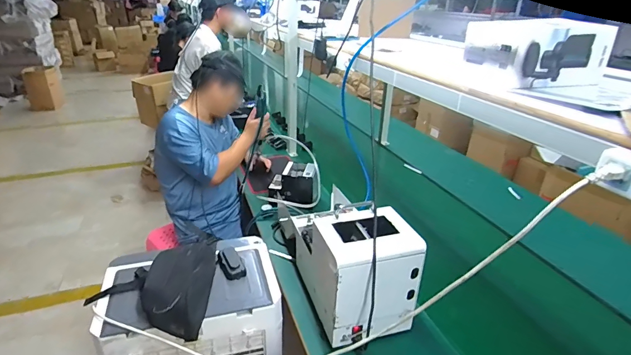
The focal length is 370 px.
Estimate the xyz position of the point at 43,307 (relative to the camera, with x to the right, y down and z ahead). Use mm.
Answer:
(-1688, 808, 2188)

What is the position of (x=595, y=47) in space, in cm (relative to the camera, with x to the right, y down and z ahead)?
(54.7, -25.6, 76.7)

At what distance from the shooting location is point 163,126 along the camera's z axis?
64.93 inches

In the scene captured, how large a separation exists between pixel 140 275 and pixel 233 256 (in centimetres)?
24.9

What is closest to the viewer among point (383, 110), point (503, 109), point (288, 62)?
point (503, 109)

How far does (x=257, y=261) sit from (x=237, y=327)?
0.197 metres

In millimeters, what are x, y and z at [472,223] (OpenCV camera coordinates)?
(708, 210, 1749)

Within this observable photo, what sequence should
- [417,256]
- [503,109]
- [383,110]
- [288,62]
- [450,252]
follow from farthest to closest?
[383,110]
[288,62]
[450,252]
[417,256]
[503,109]

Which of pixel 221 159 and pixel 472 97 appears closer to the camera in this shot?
pixel 472 97

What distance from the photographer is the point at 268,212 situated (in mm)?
1580

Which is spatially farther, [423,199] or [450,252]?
[423,199]

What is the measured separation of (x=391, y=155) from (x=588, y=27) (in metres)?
1.718

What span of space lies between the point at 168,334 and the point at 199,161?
35.10 inches

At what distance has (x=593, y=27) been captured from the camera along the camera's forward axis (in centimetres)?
74.8

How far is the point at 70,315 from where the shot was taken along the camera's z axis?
2.137m

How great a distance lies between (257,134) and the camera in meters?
1.732

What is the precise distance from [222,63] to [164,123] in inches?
15.06

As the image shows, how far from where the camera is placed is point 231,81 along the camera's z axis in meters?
1.693

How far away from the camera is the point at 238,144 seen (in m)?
1.699

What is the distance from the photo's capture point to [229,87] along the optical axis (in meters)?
1.716

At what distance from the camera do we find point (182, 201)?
176.4cm

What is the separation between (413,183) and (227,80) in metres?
1.206

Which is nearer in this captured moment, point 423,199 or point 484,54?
point 484,54
